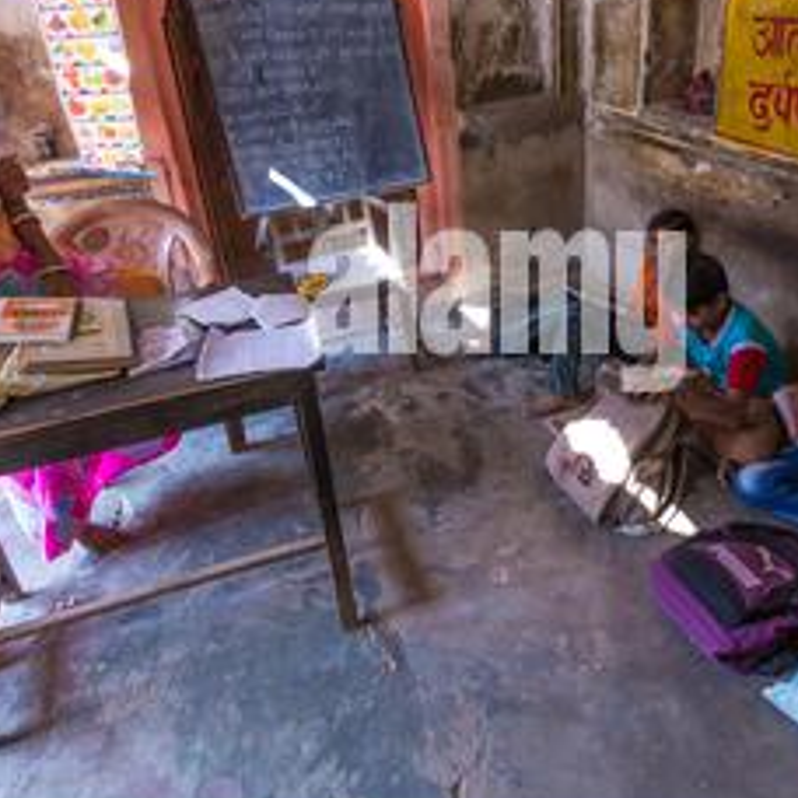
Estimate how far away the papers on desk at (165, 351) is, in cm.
201.3
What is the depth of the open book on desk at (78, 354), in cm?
189.4
